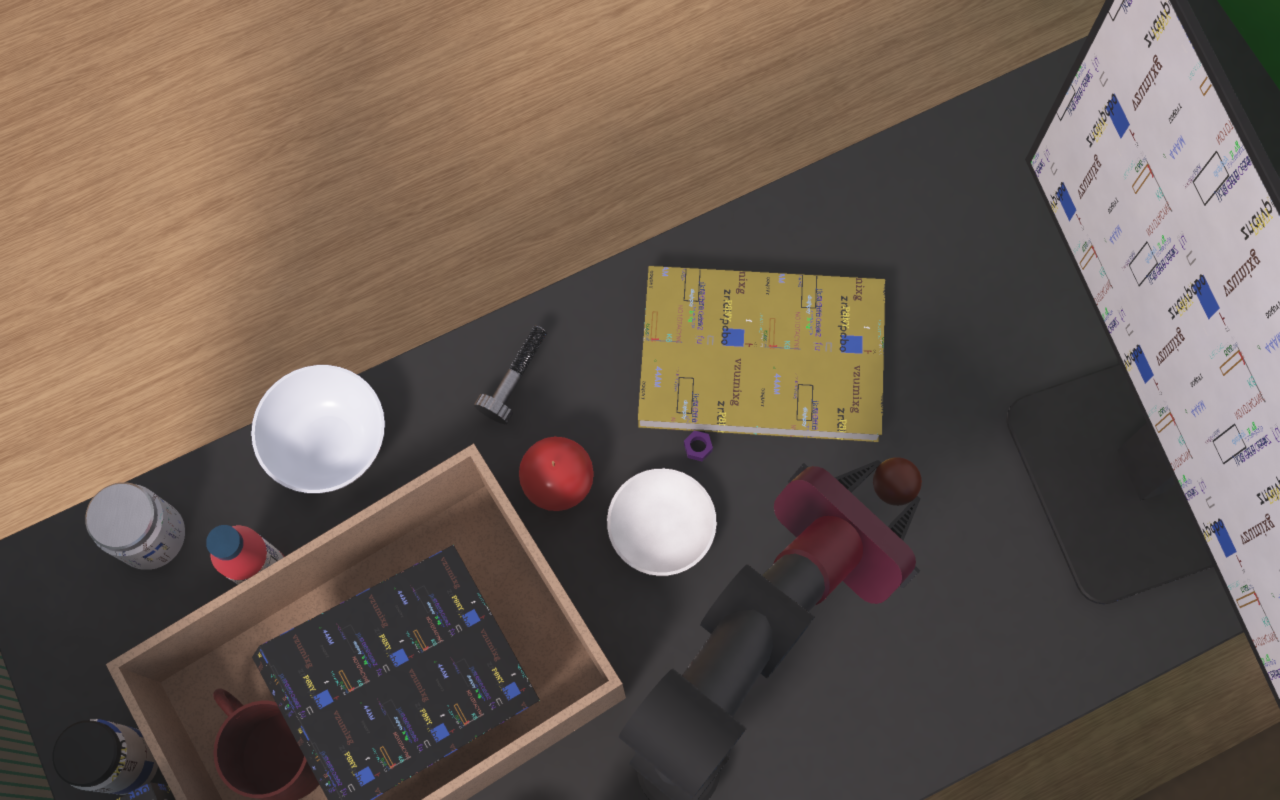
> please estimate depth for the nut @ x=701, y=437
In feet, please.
5.0 feet
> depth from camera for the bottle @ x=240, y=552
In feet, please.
4.5 feet
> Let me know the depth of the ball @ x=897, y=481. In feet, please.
4.4 feet
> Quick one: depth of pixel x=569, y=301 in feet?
5.2 feet
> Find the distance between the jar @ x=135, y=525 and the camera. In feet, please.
4.6 feet
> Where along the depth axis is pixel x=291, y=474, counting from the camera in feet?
4.9 feet
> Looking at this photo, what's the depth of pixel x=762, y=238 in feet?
5.2 feet
